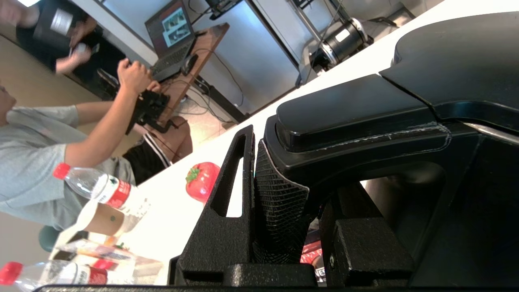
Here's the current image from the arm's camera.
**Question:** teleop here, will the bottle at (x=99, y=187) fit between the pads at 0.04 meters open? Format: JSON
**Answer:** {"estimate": false}

